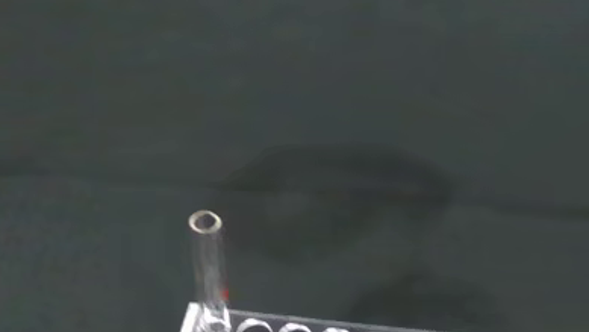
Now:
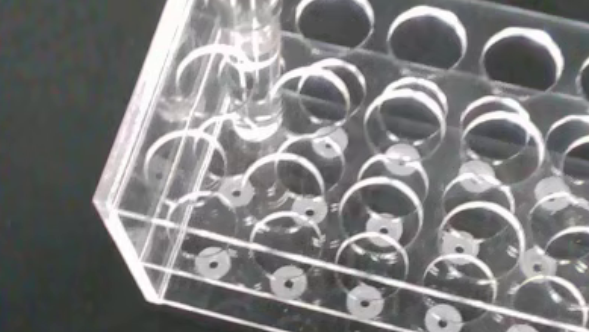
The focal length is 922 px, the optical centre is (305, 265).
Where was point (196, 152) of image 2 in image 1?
out of view
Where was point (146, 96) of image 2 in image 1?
out of view
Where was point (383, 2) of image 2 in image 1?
[275, 324]
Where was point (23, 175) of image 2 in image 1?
out of view
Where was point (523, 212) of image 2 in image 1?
out of view
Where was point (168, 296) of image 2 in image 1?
out of view
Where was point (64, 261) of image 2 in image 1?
out of view
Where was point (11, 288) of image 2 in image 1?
out of view
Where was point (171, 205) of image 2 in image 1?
out of view
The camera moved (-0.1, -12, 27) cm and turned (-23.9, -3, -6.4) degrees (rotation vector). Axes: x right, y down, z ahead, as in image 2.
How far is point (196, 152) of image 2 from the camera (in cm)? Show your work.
Match in image 1: out of view, so can't triangulate
Depth by eye ≈ 25.7 cm
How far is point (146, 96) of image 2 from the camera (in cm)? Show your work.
Match in image 1: out of view, so can't triangulate
Depth by eye ≈ 22.7 cm
